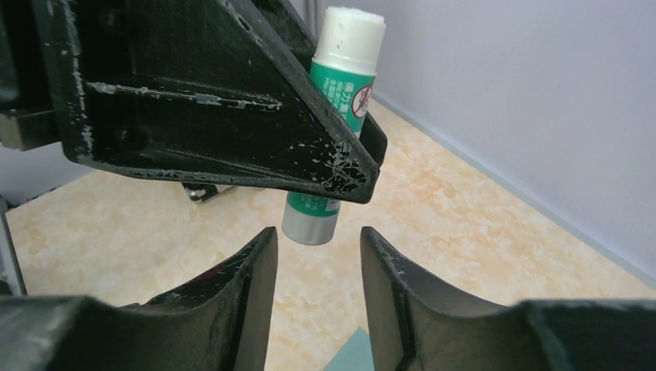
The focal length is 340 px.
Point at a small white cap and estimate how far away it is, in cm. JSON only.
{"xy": [353, 27], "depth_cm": 8.7}
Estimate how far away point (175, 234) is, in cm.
54.2
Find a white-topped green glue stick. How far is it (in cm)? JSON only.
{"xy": [343, 69], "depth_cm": 9.1}
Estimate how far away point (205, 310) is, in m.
0.06
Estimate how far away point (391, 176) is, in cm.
61.7
